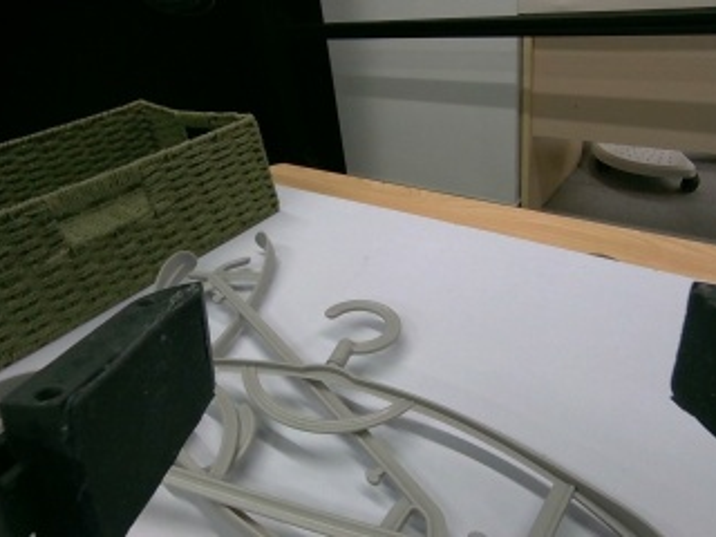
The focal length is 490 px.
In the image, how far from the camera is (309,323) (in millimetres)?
417

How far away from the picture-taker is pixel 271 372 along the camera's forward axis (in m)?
0.370

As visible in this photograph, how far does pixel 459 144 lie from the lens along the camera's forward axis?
161.0 centimetres

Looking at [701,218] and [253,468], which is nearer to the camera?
[253,468]

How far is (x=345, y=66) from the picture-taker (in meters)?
1.718

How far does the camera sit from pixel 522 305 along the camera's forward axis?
1.279ft

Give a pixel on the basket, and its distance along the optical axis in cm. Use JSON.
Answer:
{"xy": [92, 236], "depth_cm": 45.8}

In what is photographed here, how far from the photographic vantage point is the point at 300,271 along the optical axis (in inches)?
19.17

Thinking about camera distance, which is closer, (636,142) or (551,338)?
(551,338)

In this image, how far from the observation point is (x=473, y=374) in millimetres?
337

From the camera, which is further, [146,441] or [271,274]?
[271,274]

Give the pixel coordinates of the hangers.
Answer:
[305,392]

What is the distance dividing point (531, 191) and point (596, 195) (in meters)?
0.312

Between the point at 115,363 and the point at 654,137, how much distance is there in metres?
1.524

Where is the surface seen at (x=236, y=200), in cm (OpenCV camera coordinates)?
(-13.7, -7.7, 56.4)

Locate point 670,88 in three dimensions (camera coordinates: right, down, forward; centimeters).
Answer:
(80.9, -46.8, 119.1)

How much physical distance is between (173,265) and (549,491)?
41.0 centimetres

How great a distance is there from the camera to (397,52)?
1.576 metres

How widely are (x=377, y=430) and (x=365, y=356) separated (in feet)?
0.226
